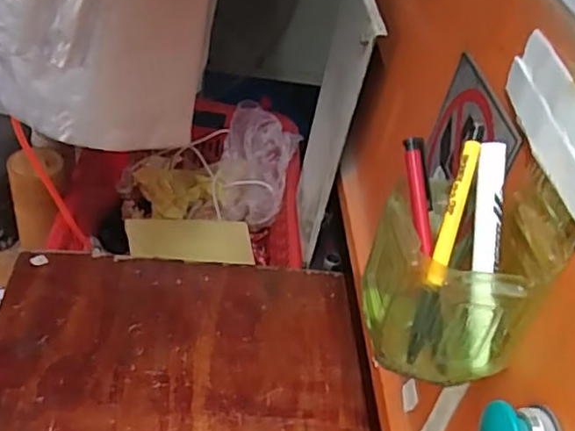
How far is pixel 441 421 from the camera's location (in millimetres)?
439

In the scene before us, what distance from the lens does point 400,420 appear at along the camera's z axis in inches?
19.39

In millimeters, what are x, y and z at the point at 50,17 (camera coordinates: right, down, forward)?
(-180, -150, 471)

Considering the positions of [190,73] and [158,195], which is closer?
[190,73]

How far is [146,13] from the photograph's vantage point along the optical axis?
51.3 centimetres

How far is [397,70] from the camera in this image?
0.634m

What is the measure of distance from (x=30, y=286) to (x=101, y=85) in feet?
0.938

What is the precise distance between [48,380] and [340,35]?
54.6cm

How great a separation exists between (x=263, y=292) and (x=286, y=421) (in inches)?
6.86

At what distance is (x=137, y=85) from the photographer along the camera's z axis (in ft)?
1.755

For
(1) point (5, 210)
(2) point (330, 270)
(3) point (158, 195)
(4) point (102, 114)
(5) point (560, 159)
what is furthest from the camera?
(3) point (158, 195)

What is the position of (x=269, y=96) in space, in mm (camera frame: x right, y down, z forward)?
(-41, -253, 1354)

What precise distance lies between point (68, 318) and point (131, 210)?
421 millimetres

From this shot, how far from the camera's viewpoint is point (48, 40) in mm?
480

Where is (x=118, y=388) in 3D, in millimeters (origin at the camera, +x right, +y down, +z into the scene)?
(-169, 173, 608)

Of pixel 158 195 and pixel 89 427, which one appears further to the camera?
pixel 158 195

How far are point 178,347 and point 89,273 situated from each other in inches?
6.09

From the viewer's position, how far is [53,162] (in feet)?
2.899

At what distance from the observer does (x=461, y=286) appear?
1.021 feet

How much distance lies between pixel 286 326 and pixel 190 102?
0.929 ft

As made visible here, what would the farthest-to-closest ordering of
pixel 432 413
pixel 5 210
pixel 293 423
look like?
pixel 5 210 → pixel 293 423 → pixel 432 413

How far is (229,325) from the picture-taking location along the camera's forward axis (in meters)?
0.701
